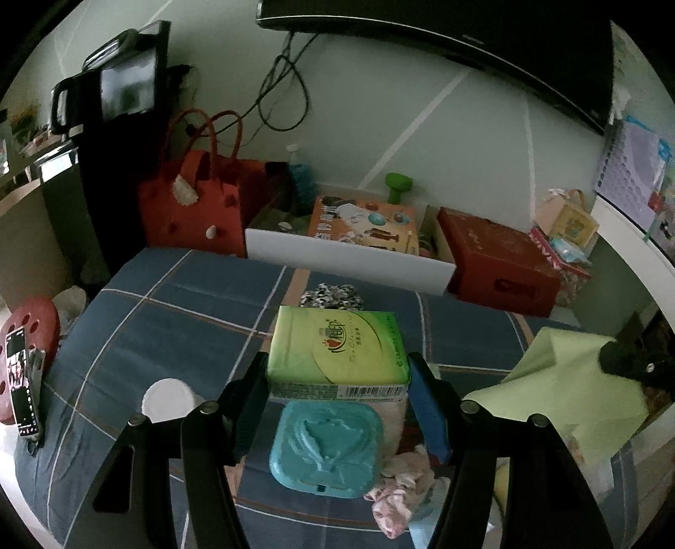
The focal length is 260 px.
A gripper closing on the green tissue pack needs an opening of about 0.06 meters.
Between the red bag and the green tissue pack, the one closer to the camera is the green tissue pack.
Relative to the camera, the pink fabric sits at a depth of 0.17 meters.
